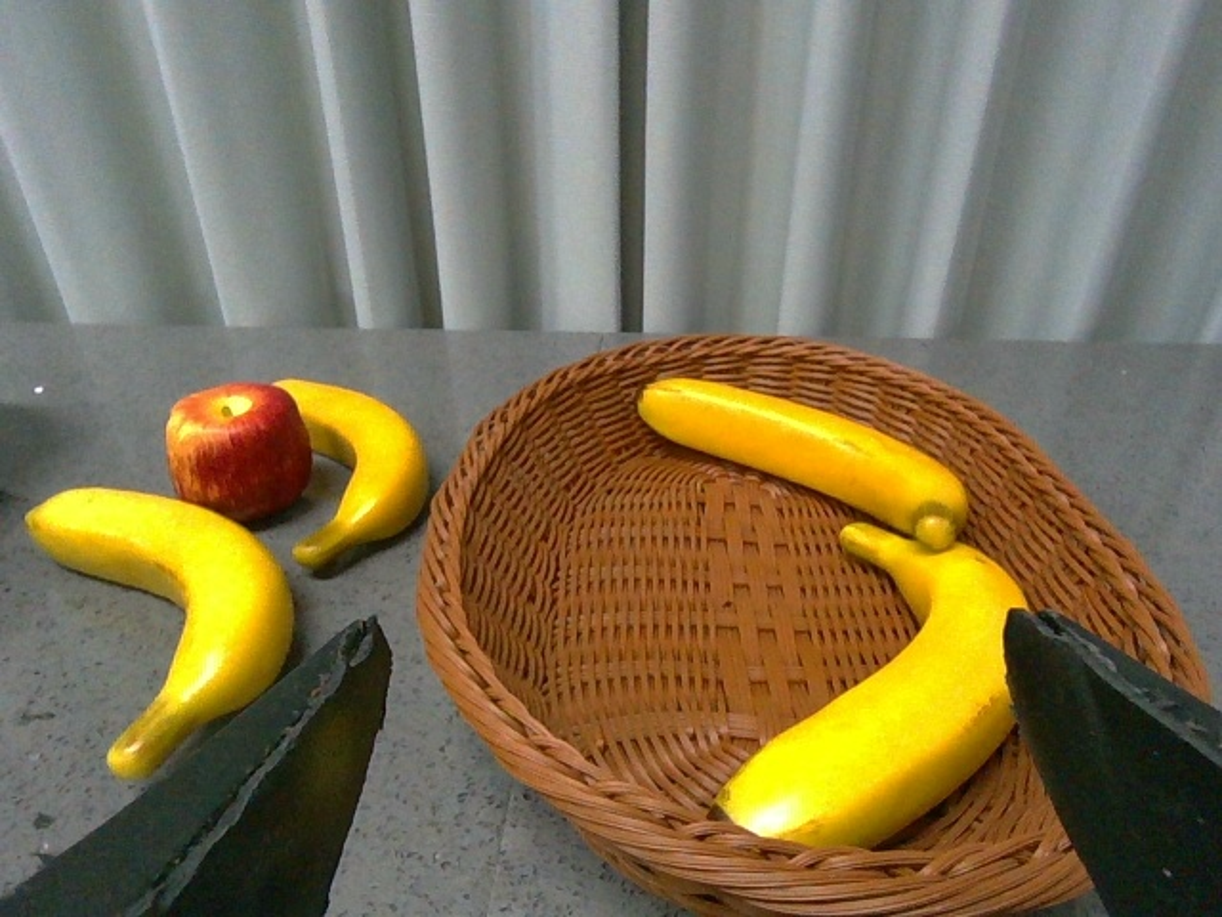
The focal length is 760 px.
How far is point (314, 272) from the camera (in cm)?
65.9
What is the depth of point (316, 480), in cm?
43.1
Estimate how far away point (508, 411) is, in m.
0.352
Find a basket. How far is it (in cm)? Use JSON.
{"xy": [638, 602], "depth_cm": 32.4}
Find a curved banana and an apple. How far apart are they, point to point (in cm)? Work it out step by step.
Curved banana: pixel (783, 438), depth: about 38.0 cm
Apple: pixel (239, 453), depth: about 36.8 cm
Difference across the image: about 26.7 cm
Depth difference = 38.0 - 36.8 = 1.2 cm
Distance = sqrt(difference across the image^2 + depth difference^2) = sqrt(26.7^2 + 1.2^2) = 26.7 cm
